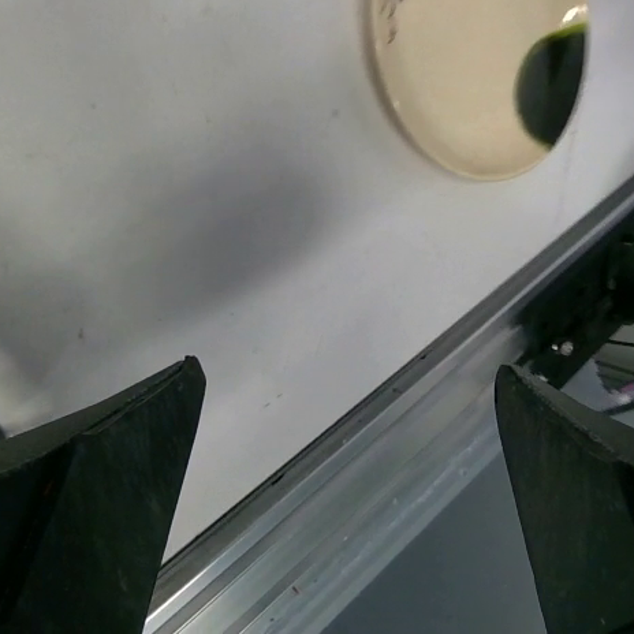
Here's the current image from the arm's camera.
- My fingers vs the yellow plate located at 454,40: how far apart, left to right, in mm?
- From here, 48 millimeters to the right.
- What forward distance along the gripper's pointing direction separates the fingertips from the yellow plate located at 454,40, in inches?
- Looks like 8.0 inches.
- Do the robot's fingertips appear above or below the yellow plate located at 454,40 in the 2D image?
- In the 2D image, the robot's fingertips are below the yellow plate located at 454,40.
